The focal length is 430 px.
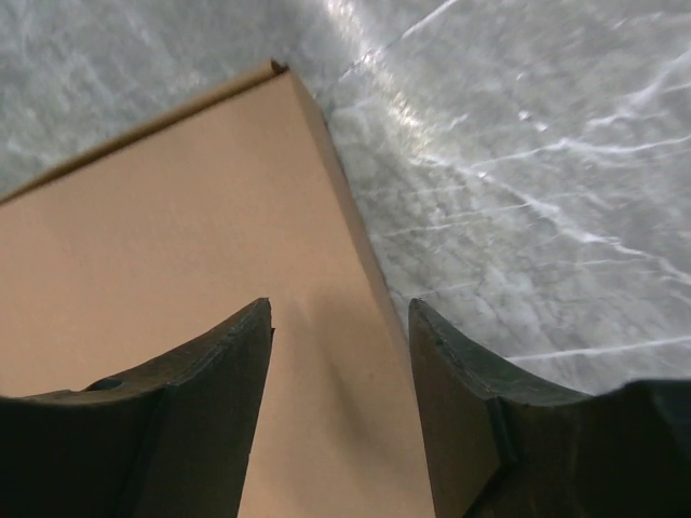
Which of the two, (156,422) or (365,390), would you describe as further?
(365,390)

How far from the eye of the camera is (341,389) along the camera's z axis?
0.173 m

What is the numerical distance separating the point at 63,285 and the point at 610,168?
10.41 inches

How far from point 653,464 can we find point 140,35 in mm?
297

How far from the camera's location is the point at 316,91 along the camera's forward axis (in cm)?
23.0

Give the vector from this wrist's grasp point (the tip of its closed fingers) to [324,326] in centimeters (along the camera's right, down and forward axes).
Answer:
(-0.6, 1.0, 2.2)

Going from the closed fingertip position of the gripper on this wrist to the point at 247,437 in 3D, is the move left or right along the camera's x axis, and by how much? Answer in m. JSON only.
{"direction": "left", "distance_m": 0.024}

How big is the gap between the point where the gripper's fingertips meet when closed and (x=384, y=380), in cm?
4.1

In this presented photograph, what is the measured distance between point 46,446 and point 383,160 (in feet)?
0.658

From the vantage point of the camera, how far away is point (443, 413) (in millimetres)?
94

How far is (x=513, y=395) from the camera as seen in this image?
67 millimetres

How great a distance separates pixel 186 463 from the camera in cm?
7.7

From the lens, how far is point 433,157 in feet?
0.731

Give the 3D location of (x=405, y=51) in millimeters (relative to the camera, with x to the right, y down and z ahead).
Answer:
(27, -108, 221)

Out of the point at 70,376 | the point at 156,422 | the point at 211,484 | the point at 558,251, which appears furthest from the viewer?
the point at 558,251

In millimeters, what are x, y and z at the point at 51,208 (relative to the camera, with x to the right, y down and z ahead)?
(-134, -21, 187)

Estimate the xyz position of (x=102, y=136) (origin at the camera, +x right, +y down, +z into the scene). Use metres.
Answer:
(-0.153, -0.073, 0.255)

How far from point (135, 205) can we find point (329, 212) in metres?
0.085

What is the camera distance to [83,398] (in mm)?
62

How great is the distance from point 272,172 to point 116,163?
0.231 feet

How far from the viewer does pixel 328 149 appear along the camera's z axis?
0.199 m

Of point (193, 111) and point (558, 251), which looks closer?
point (193, 111)

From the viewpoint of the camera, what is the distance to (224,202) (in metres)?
0.174

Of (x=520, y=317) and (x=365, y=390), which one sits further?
(x=520, y=317)

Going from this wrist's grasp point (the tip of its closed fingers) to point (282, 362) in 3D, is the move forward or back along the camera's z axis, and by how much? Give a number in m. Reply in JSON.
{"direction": "forward", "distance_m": 0.026}

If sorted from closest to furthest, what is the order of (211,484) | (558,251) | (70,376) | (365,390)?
1. (211,484)
2. (365,390)
3. (70,376)
4. (558,251)

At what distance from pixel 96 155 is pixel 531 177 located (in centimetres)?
20.5
